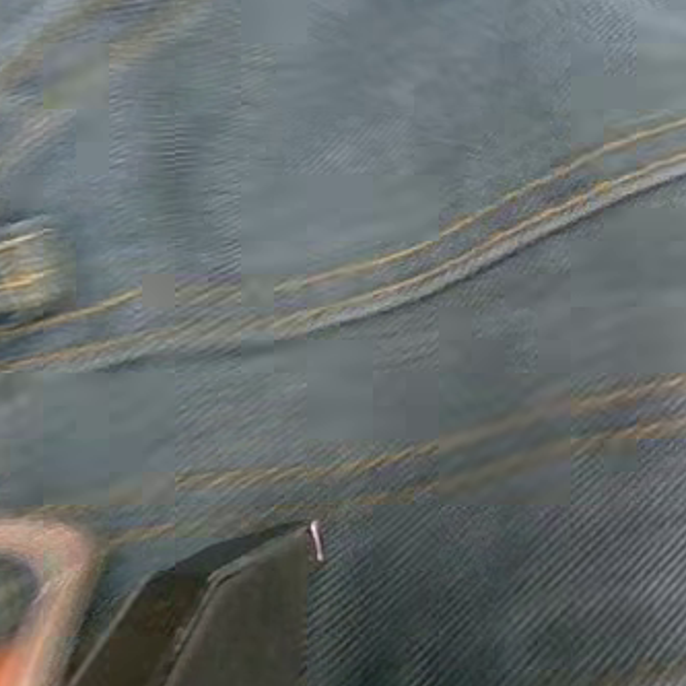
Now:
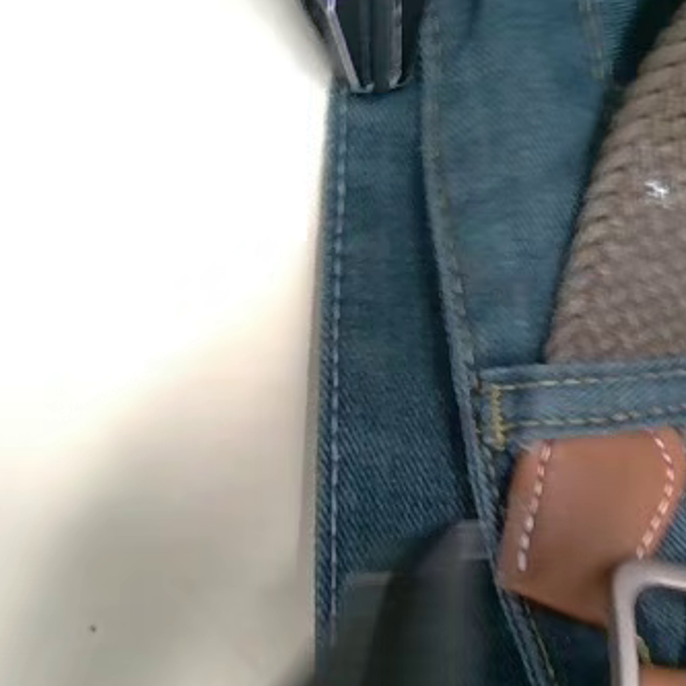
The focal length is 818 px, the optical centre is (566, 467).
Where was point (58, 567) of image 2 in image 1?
out of view
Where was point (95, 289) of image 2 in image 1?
out of view
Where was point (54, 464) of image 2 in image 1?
out of view
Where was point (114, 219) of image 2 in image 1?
out of view
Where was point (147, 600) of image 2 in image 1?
out of view
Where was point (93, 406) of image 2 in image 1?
out of view
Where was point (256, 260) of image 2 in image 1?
out of view
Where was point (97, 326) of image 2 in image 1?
out of view
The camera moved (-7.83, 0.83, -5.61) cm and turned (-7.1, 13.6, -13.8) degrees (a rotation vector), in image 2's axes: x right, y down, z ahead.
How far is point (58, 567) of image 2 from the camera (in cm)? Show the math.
Same point in image 1: out of view, so can't triangulate
Depth by eye ≈ 13.2 cm
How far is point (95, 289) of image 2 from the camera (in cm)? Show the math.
Same point in image 1: out of view, so can't triangulate
Depth by eye ≈ 14.5 cm
